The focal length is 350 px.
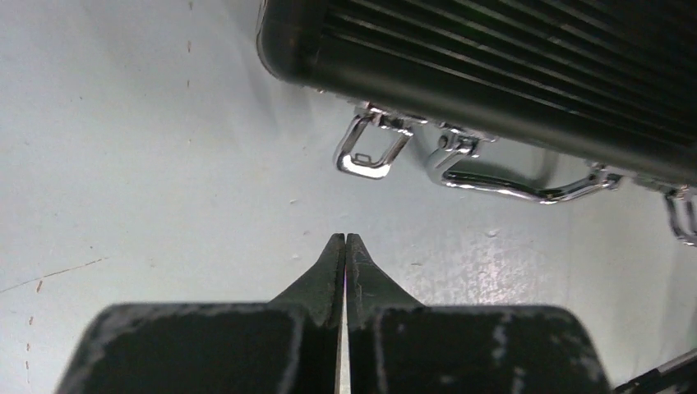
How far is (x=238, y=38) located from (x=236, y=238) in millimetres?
94

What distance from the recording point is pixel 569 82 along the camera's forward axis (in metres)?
0.127

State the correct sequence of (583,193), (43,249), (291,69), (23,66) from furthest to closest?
(583,193) → (43,249) → (23,66) → (291,69)

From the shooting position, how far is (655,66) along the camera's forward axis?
137mm

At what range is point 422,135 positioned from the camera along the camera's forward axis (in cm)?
18.9

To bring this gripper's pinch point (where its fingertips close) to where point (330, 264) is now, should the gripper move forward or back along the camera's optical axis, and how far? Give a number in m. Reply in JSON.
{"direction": "back", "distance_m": 0.045}

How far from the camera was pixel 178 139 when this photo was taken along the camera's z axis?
0.155m

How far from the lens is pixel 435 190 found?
205 mm

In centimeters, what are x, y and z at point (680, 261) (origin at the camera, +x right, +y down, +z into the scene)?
(29.3, 5.7, 31.1)

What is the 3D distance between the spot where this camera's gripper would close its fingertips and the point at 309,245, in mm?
50

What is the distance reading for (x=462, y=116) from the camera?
0.405 feet

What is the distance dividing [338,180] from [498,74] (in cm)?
9.3

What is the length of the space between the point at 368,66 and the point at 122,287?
0.520ft

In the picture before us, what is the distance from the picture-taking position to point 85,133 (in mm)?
144

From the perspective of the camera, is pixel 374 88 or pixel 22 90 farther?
pixel 22 90

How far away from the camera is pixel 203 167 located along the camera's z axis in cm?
16.2

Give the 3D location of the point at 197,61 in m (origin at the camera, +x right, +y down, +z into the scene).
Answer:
(-0.064, -0.057, 0.146)

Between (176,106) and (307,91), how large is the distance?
0.057 meters

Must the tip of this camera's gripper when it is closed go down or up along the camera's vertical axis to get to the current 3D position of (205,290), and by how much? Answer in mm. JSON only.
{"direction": "down", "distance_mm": 31}

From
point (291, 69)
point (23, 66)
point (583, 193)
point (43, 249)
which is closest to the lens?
point (291, 69)

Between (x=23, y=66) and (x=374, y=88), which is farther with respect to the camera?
(x=23, y=66)

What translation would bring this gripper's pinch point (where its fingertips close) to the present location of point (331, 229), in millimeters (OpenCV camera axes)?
(-8, 0, 45)

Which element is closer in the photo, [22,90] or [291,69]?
[291,69]

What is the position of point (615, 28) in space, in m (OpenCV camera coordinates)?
(0.094, -0.061, 0.125)

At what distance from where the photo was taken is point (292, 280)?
199 mm

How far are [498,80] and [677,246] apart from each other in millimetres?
307

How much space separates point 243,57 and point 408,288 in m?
0.163
